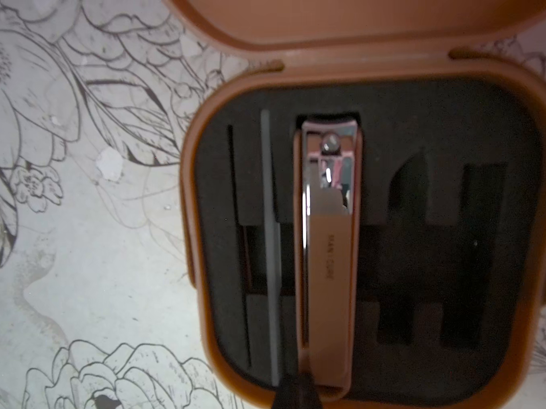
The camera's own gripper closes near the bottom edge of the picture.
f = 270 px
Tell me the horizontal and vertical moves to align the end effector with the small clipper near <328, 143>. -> 0.008 m to the right / 0.075 m up.
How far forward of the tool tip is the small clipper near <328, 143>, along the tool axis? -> 0.016 m.
